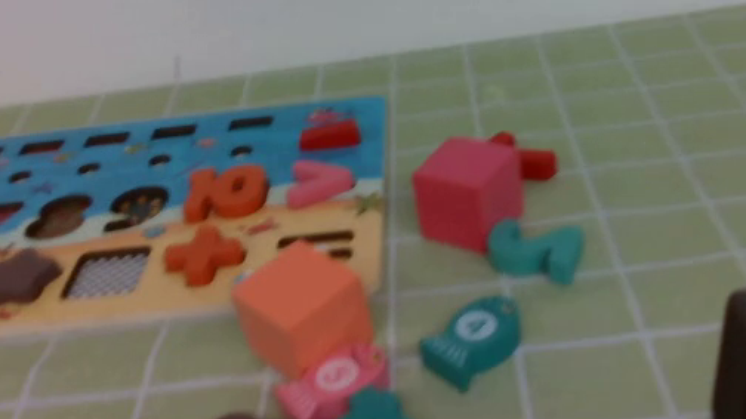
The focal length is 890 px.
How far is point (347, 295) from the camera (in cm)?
33.7
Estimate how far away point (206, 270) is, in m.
0.400
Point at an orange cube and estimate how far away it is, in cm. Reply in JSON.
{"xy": [298, 310], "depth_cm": 32.8}
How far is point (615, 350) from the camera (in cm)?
34.4
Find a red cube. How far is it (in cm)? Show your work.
Position in the image: (466, 188)
Edges: (467, 138), (467, 249)
Apparent span = 249 - 138 = 111 px
Real span ≈ 5.1 cm
Distance from the camera = focal length × real span / apparent span = 890 × 5.1 / 111 = 40.9 cm
